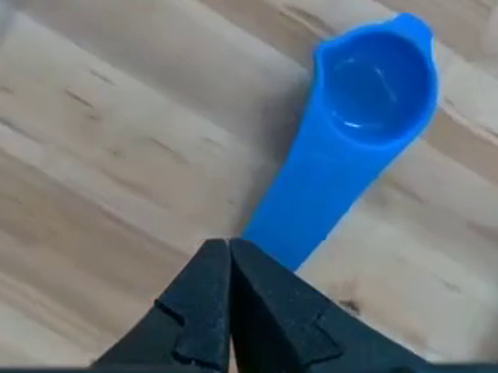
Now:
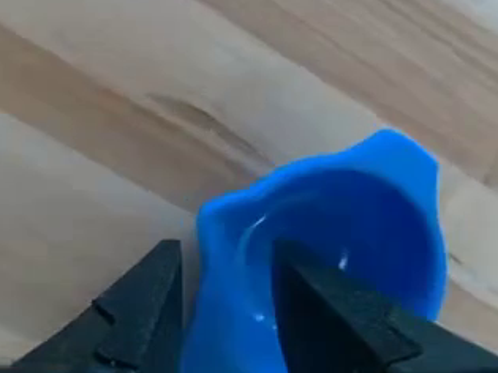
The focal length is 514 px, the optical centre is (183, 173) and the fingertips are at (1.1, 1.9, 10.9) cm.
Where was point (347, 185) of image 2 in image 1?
[384, 47]
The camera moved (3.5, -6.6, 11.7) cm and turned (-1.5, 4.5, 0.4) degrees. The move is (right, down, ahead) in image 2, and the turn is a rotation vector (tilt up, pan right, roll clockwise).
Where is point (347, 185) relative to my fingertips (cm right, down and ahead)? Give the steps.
Match in image 1: (384, 47)
Lens distortion: small
Corrected for the turn = (384, 47) rotated by (1.5, -4.5, -0.4) degrees = (339, 35)
Disparity in y = 35 - 185 = -150 px
Pixels from centre = 35 - 173 = -138 px
Depth = (focal length * move down - pixels from centre * move ahead) / disparity = (514 * (-6.6) - (-138) * 11.7) / (-150) = (-3392.4 - (-1614.6)) / (-150) = -1777.8 / (-150) = 11.9 cm
Right of the camera = (x - centre x) * depth / focal length = (347 - 183) * 11.9 / 514 = 3.8 cm
Down from the camera = (y - centre y) * depth / focal length = (185 - 173) * 11.9 / 514 = 0.3 cm
Offset = (right, down, depth) - fingertips = (3.8, 0.3, 11.9) - (1.1, 1.9, 10.9) = (2.7, -1.6, 1.0) cm
Would closing now pinch that exact spot? maybe
